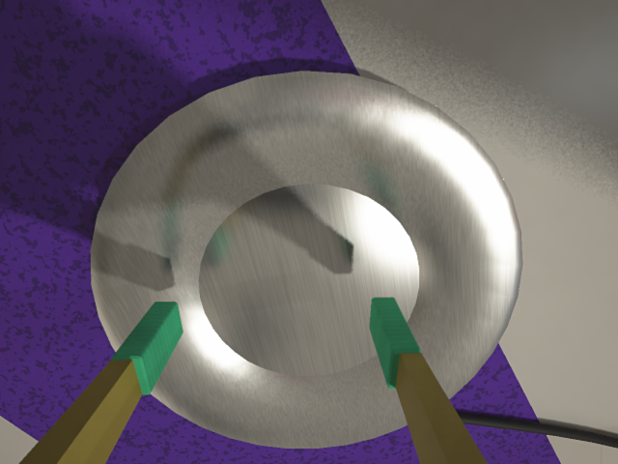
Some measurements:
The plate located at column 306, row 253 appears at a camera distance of 12.6 cm.
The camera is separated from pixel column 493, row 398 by 16.6 cm.
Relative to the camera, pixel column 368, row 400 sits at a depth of 14.8 cm.
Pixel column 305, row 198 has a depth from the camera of 11.7 cm.
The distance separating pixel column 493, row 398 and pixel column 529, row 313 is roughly 5.5 cm.
